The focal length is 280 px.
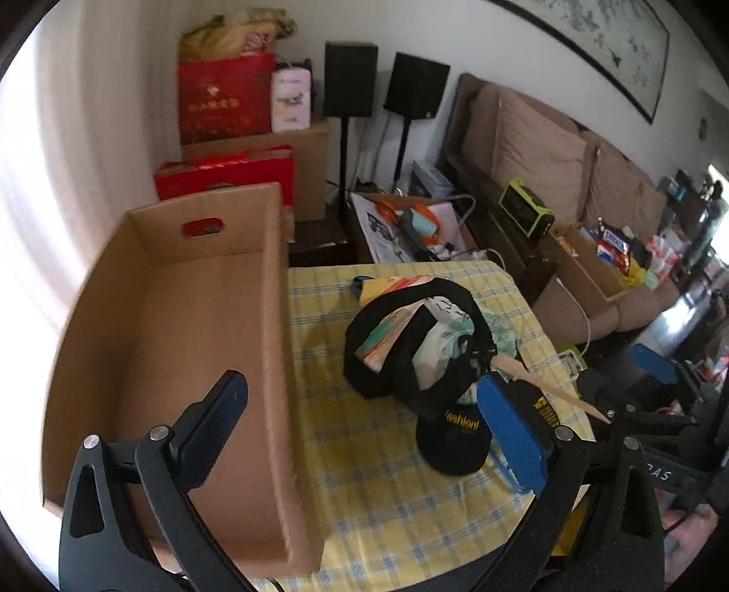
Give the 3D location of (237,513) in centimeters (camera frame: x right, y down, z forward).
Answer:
(-11.2, 19.7, 17.5)

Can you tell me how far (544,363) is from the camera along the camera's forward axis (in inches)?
12.90

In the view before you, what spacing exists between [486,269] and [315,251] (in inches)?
16.88

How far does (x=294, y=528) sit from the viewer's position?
0.345 ft

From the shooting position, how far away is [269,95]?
19.82 inches

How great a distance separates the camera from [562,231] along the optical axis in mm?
884

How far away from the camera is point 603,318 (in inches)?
27.56

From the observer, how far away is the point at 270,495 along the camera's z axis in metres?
0.19

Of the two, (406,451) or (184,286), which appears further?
(184,286)

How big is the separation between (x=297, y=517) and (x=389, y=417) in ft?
0.55

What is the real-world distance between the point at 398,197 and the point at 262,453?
766 mm

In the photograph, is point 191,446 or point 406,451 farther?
point 406,451

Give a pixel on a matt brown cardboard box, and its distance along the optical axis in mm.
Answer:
(182,318), 304 mm

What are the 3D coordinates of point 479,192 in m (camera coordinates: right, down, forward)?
(0.357, -0.307, 0.767)

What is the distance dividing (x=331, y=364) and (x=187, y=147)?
598 mm

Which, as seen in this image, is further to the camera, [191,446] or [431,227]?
[431,227]

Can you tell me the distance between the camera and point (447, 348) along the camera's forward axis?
282 millimetres

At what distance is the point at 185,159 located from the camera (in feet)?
1.66
